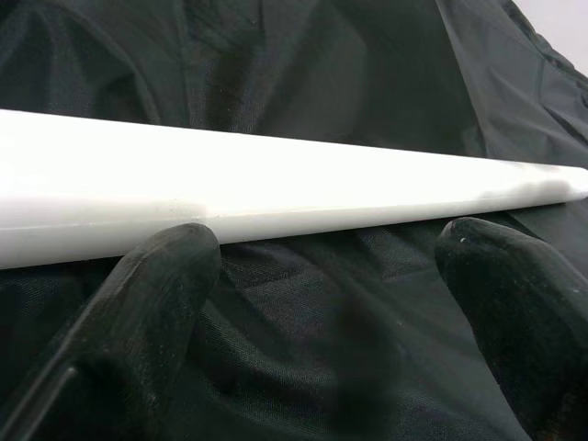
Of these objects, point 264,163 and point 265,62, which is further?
point 265,62

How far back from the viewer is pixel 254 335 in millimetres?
111

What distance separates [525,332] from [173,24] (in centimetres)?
17.2

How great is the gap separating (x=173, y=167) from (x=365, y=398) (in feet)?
0.29

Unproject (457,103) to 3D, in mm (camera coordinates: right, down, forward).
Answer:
(102, -74, 242)

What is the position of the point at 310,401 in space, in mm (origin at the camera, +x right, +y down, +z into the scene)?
(3, 52, 106)

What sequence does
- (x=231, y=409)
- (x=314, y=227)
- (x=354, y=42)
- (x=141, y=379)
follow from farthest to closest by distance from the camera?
(x=354, y=42)
(x=314, y=227)
(x=231, y=409)
(x=141, y=379)

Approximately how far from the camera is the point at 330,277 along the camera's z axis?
0.441 ft

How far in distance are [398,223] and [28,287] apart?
0.435 ft

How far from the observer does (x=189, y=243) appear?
0.275ft

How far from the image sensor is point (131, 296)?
0.06m

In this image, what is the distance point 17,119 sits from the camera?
0.285 feet

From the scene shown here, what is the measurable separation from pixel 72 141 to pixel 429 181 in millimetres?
128

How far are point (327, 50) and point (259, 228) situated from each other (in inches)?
5.15

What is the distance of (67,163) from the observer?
0.09 metres

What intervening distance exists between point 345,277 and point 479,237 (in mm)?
61

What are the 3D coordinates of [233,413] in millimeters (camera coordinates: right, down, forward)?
(-17, 51, 98)

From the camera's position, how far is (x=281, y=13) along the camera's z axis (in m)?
0.20

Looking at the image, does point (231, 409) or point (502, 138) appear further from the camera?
point (502, 138)

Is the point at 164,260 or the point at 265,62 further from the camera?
the point at 265,62

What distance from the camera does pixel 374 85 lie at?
20.9 cm

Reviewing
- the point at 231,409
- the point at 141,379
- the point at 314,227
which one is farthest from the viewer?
the point at 314,227

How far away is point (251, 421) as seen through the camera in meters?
0.10
